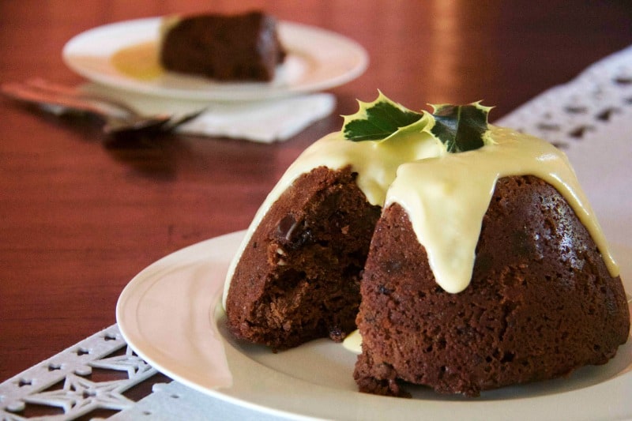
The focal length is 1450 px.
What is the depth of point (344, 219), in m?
0.576
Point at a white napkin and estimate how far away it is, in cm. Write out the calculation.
Location: (232, 114)
Edge pixels: (80, 88), (325, 116)
Apparent size = sqrt((325 - 80)**2 + (116 - 88)**2) = 247 px
Real size ~ 15.0 cm
Distance from the camera = focal length * real size / apparent size = 1450 * 15.0 / 247 = 88.1 cm
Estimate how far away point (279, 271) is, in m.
0.572
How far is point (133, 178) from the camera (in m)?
0.787
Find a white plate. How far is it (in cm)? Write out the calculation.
Location: (292, 74)
Edge pixels: (65, 60), (366, 67)
Apparent size = sqrt((366 - 65)**2 + (67 - 60)**2) = 301 px
Real size ~ 19.8 cm
Distance from the camera = focal length * real size / apparent size = 1450 * 19.8 / 301 = 95.4 cm
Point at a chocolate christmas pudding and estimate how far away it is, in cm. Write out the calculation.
Location: (432, 255)
Edge pixels: (249, 233), (618, 277)
Apparent size = sqrt((618 - 249)**2 + (277 - 233)**2) = 372 px
Real size ~ 13.9 cm
Distance from the camera = focal length * real size / apparent size = 1450 * 13.9 / 372 = 54.2 cm
